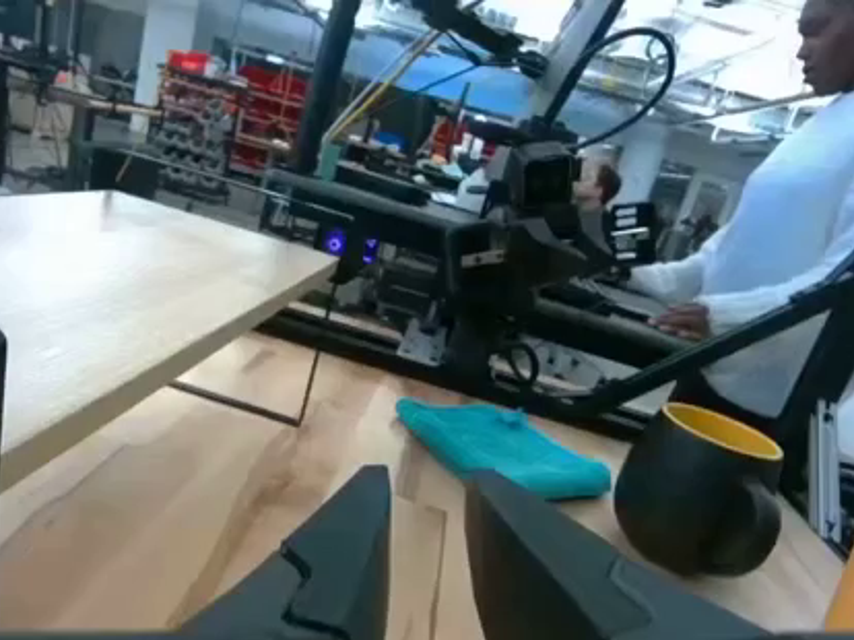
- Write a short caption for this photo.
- A gripper's view of a wooden work surface in a busy workshop, with people in the background.
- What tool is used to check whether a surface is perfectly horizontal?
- A spirit level
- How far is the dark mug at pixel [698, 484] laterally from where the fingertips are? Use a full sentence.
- The sideways correction needed to align the end effector with the dark mug at pixel [698, 484] is 22.3 cm right.
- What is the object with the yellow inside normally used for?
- Holding drinks
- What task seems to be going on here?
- The gripper seems to be working at a tabletop, perhaps about to handle one of the items in front of it.
